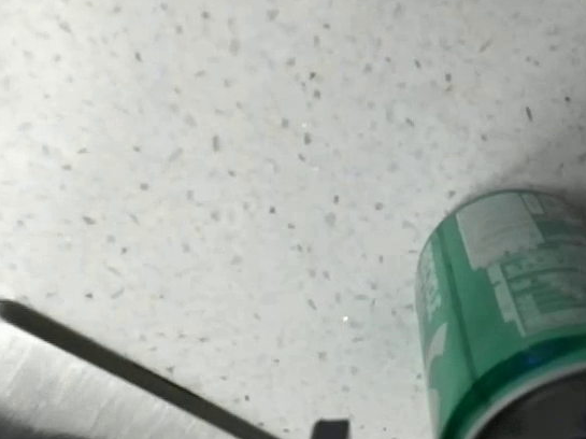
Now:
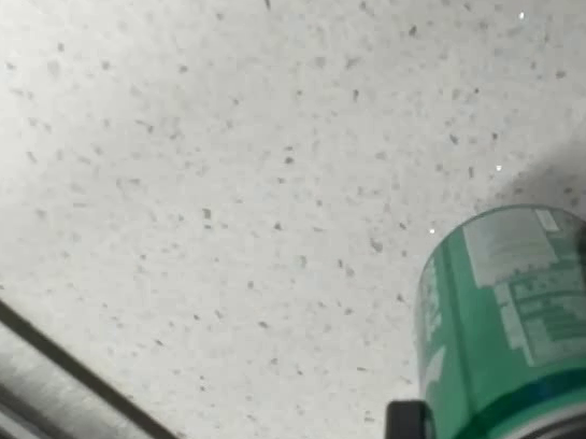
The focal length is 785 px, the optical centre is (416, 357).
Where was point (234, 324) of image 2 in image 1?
hidden
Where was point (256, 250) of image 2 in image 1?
hidden
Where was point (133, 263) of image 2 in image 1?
[403, 382]
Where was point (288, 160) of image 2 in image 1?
hidden
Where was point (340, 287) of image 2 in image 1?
out of view
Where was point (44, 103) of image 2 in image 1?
[314, 252]
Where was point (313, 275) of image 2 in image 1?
hidden
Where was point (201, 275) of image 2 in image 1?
hidden
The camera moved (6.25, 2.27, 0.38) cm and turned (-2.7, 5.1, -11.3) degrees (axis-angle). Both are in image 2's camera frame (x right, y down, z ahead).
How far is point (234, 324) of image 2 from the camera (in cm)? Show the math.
Same point in image 1: hidden, so can't triangulate
Depth ≈ 26.1 cm
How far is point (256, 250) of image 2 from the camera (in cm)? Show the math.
Same point in image 1: hidden, so can't triangulate
Depth ≈ 24.7 cm
